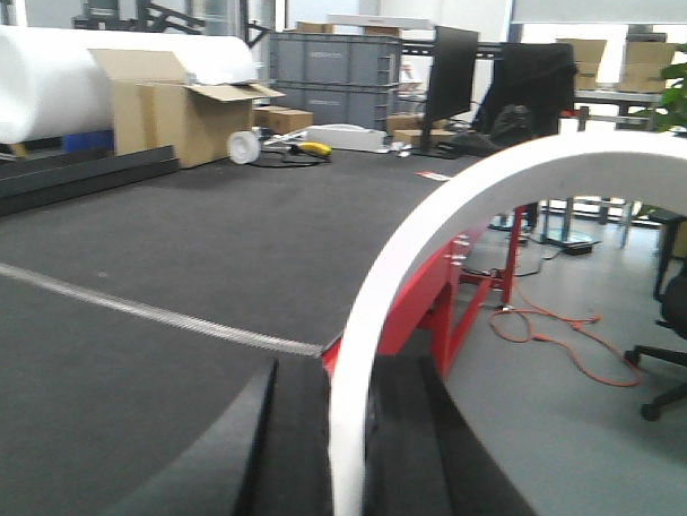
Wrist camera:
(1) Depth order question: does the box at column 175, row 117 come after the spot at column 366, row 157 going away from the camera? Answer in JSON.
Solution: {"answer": false}
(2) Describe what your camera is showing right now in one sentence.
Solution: A curved white tube-like object crosses the view in front of a large dark work surface holding cardboard boxes and a big white roll, with a grey floor and an orange cord to the right.
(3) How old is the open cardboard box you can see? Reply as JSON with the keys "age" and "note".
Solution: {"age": null, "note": "The photo doesn't show how old the cardboard box is."}
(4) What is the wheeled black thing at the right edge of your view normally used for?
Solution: Sitting on
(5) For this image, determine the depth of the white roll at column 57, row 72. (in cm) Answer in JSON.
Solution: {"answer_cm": 173}
